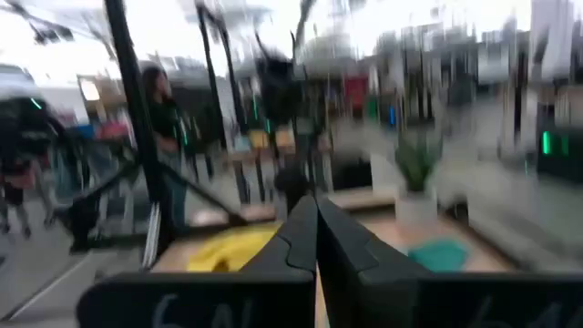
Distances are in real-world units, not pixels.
From the spot at pixel (86, 116), how far is the spot at pixel (63, 249)?
It comes to 1.66 m.
At what distance from the camera does the spot at pixel (90, 268) appear?
Maybe 2.37 m.
Please tell me the depth of the spot at pixel (86, 116) as seen from the camera.
The depth is 3.63 m.
Distance of the spot at pixel (54, 238) from the lens?
3.14 m.
Relative to the camera, is the spot at pixel (496, 23) nearer than the spot at pixel (331, 283)? Answer yes or no.
no
How far from the spot at pixel (354, 90) is the spot at pixel (90, 268)?
Looks like 3.40 m.
closer to camera: the spot at pixel (63, 249) or the spot at pixel (354, 90)?
The spot at pixel (63, 249), I think.
